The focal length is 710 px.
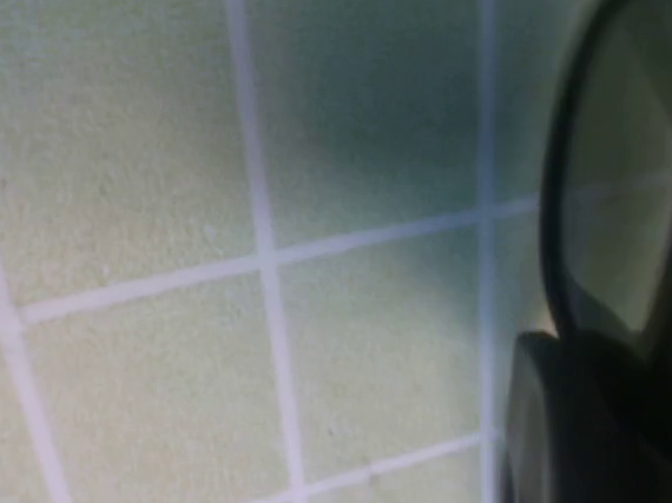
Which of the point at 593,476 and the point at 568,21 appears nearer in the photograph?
the point at 593,476

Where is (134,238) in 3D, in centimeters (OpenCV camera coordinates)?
(-2.8, -0.2, 10.0)

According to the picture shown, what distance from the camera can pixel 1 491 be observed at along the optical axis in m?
0.107

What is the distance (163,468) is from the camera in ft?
0.378

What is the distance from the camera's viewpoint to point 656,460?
4.01 inches

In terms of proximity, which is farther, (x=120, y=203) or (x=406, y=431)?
(x=406, y=431)

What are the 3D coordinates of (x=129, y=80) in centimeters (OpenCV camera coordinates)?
(-2.7, -2.2, 9.3)

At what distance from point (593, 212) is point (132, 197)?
7.8 centimetres

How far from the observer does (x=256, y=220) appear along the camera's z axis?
105 mm

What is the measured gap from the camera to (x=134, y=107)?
94 mm

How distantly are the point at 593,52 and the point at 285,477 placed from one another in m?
0.087

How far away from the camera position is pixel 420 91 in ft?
0.352

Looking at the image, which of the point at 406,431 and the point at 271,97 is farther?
the point at 406,431

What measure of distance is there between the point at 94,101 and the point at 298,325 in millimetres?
46

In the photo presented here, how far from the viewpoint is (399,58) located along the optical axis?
105 millimetres

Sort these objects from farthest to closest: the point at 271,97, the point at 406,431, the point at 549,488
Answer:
1. the point at 406,431
2. the point at 271,97
3. the point at 549,488

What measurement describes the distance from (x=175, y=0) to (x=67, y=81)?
0.017 m

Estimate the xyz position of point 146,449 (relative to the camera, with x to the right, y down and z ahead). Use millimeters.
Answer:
(-30, 31, 113)

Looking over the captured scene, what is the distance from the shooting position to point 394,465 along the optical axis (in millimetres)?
131

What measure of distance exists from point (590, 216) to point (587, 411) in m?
0.045

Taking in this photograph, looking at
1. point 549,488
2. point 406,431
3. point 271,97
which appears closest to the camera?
point 549,488

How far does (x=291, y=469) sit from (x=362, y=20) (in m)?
0.075

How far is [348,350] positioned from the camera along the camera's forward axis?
0.119 metres
